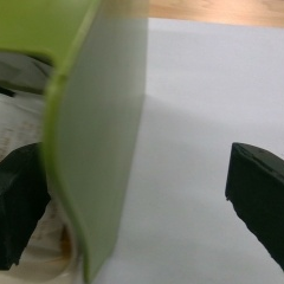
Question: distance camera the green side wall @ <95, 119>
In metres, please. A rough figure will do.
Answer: ~0.07m

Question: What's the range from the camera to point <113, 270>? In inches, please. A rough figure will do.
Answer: ~6in

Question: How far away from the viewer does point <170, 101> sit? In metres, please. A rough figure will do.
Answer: ~0.21m

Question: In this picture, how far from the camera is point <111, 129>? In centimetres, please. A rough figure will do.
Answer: ~9cm

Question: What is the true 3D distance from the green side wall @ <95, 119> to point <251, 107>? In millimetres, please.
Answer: ~172mm

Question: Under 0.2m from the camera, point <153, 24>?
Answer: no

